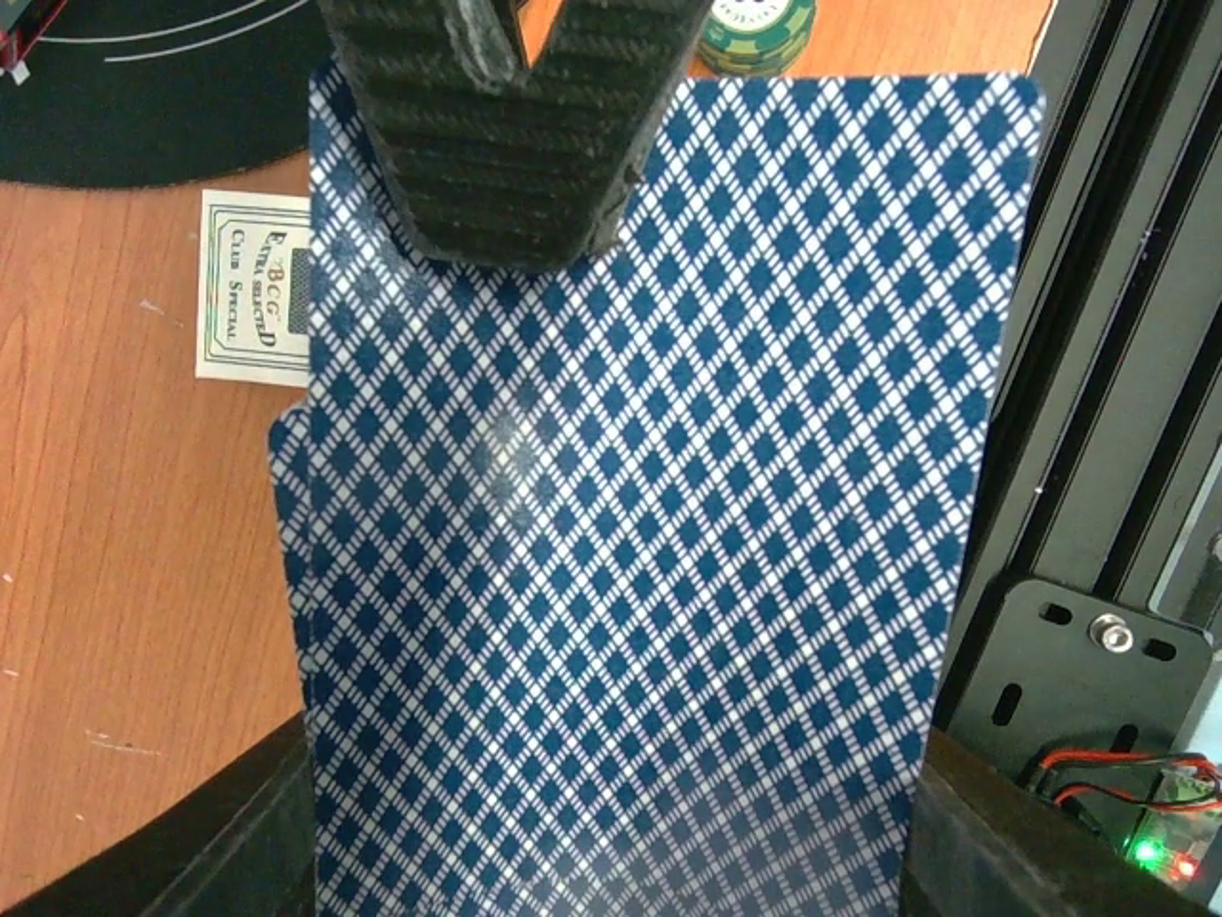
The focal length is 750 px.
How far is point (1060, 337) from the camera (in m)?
0.251
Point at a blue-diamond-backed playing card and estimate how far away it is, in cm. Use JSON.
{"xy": [625, 511], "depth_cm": 7.0}
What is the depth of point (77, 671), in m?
0.301
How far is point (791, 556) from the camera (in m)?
0.069
